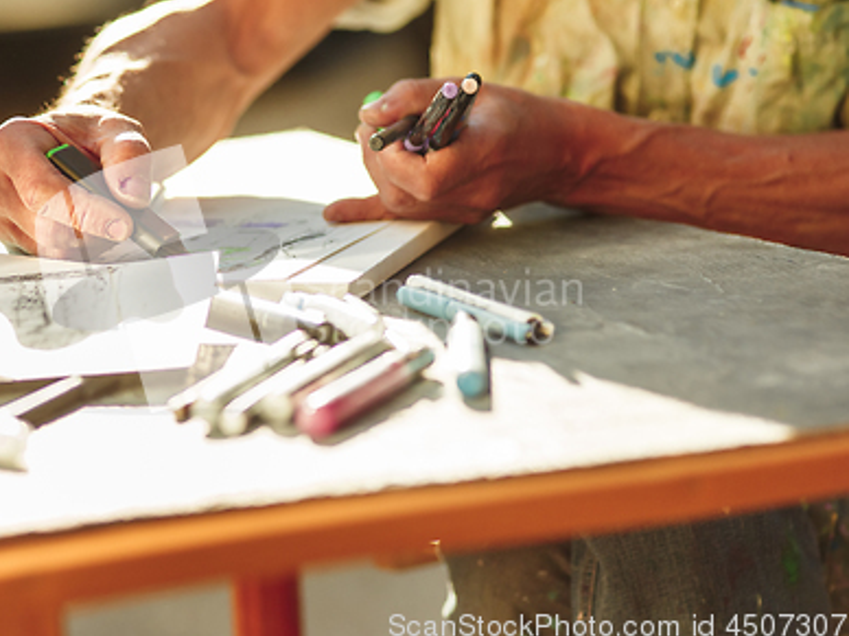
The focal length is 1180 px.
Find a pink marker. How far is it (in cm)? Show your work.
Position in the image: (359, 392)
Edge pixels: (298, 427), (429, 350)
Apparent size = sqrt((429 - 298)^2 + (427 - 350)^2) = 152 px
Actual size ≈ 8.0 cm
Depth = focal length * actual size / apparent size = 1180 * 8.0 / 152 = 62.1 cm
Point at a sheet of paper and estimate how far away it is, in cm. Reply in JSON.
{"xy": [16, 324], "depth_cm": 75.8}
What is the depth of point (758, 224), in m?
0.992
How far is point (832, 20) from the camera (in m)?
1.077
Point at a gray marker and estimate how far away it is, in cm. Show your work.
Position in the image: (141, 219)
Edge pixels: (55, 147), (182, 254)
Apparent size = sqrt((182 - 55)^2 + (254 - 147)^2) = 166 px
Actual size ≈ 12.2 cm
Depth = focal length * actual size / apparent size = 1180 * 12.2 / 166 = 86.7 cm
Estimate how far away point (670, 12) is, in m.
1.157
